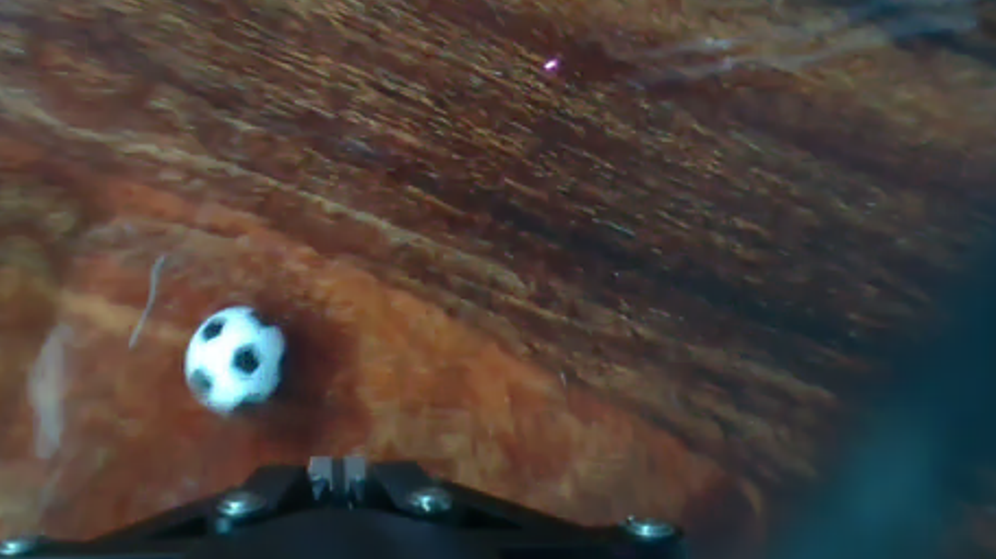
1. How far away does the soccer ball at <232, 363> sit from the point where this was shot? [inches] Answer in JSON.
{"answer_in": 13.6}
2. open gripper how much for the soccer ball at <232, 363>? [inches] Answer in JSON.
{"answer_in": 1.3}
